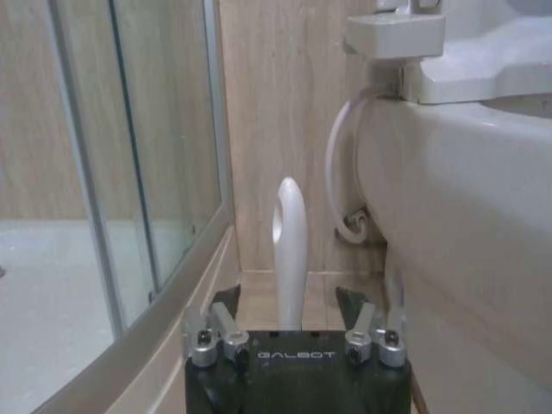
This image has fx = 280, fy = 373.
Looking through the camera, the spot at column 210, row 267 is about 705 mm away.
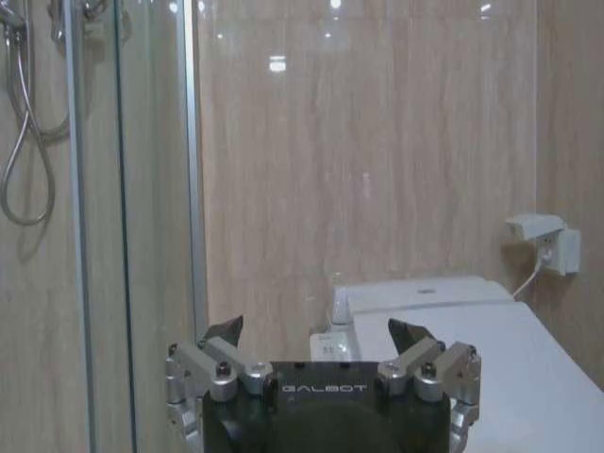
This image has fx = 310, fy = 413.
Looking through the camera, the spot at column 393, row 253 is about 957 mm away.
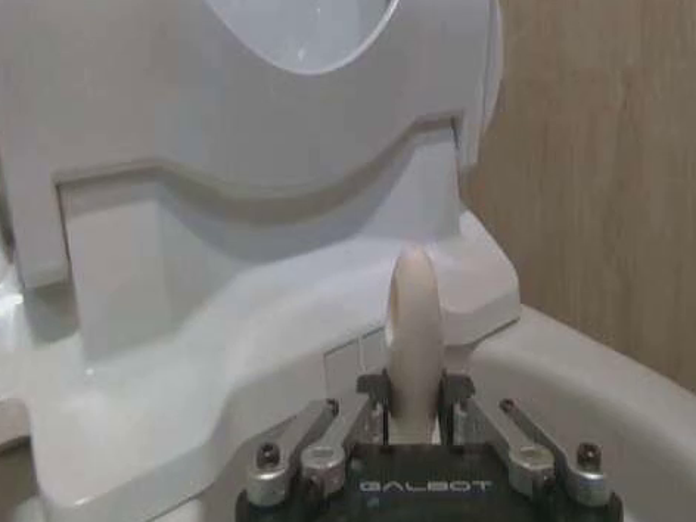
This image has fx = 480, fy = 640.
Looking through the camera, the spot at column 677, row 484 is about 284 mm away.
